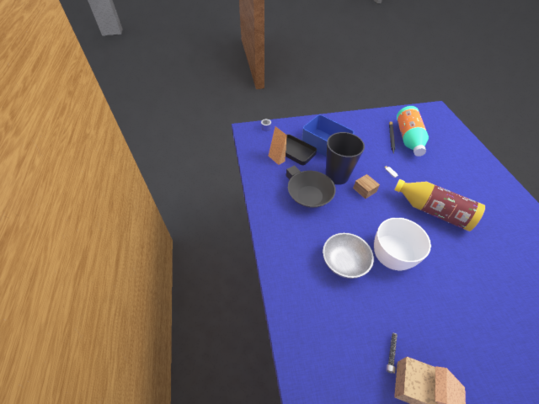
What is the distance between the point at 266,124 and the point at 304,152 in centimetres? 16.7 centimeters
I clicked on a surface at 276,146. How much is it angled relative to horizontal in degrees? 76 degrees
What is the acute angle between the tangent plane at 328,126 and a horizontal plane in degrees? 90 degrees
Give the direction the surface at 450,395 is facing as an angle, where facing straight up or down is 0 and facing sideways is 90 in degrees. 46 degrees
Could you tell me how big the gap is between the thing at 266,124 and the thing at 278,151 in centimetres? 9.8 centimeters
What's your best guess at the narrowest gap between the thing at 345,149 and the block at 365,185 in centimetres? 2.1 centimeters
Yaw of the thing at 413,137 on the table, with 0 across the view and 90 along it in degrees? 85 degrees
